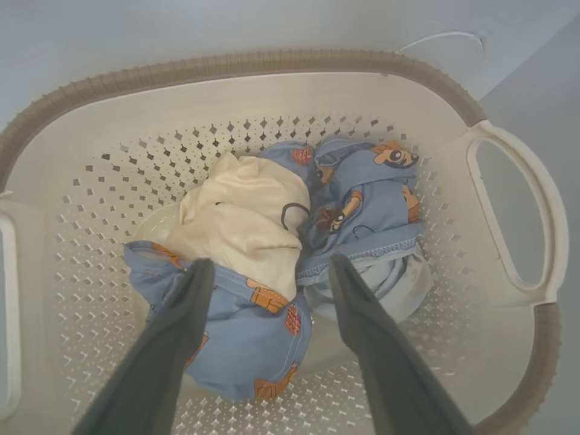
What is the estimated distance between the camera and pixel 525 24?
8.65 inches

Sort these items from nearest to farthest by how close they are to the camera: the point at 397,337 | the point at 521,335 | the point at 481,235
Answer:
the point at 397,337
the point at 521,335
the point at 481,235

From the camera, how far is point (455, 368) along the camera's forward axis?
0.615 feet

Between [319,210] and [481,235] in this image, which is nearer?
[481,235]

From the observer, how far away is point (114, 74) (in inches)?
6.67

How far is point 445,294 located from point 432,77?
154 mm

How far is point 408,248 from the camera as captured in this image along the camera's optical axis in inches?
8.16

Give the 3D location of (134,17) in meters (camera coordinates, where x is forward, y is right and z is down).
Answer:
(0.152, -0.080, -0.104)

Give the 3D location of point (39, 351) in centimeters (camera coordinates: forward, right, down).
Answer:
(14.7, -13.4, 7.2)

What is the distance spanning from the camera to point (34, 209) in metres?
0.164

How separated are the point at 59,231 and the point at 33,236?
0.062 ft

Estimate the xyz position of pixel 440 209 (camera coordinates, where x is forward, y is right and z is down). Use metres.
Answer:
(0.225, 0.113, -0.006)

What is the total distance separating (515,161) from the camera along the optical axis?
17.2cm

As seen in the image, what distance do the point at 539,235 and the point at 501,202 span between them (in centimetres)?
2.9

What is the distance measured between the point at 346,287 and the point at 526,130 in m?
0.397

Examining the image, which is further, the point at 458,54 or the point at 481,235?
the point at 458,54

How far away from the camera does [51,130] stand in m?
0.161

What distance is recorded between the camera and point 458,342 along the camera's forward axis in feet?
0.659

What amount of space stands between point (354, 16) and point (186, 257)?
19.8 centimetres

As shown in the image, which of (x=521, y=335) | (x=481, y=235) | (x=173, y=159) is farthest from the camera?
(x=173, y=159)

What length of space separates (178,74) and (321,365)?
25.1 cm

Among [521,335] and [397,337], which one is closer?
[397,337]

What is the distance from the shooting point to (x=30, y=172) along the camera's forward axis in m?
0.160
